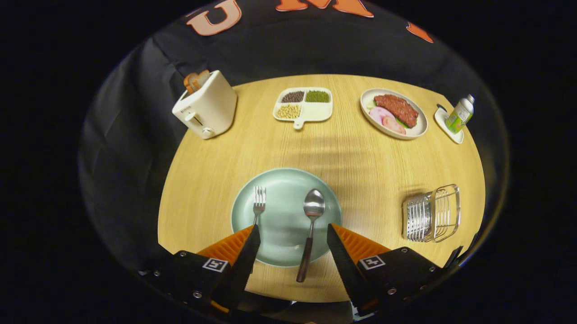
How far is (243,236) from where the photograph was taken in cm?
11.7

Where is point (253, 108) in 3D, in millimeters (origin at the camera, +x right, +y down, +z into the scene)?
(-132, -230, 450)

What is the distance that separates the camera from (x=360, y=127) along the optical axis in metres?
0.330

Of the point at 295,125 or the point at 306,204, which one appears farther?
the point at 295,125

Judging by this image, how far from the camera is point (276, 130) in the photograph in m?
0.380

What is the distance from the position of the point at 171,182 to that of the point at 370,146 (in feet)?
2.032

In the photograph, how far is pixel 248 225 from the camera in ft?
0.889

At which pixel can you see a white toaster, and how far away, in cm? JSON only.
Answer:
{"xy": [206, 108], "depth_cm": 31.1}

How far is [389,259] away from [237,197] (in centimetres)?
27.6

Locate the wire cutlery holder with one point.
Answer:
(432, 212)

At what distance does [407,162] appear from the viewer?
26.2 cm

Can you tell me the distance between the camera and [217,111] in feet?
1.134

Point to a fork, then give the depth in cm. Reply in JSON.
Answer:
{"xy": [258, 201], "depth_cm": 28.8}

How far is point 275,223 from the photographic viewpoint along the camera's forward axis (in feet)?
0.875

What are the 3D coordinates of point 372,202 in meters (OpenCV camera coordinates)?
(0.154, 0.077, 0.248)

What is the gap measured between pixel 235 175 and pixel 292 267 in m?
0.265

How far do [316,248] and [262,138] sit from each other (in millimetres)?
320

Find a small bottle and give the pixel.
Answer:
(460, 114)

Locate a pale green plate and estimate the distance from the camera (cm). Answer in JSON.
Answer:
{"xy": [288, 184], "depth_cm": 29.2}

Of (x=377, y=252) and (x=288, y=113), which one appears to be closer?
(x=377, y=252)

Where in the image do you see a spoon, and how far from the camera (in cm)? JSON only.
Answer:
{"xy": [312, 225], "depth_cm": 24.6}

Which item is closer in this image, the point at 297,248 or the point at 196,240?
the point at 297,248

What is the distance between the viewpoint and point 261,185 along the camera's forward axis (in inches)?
11.71
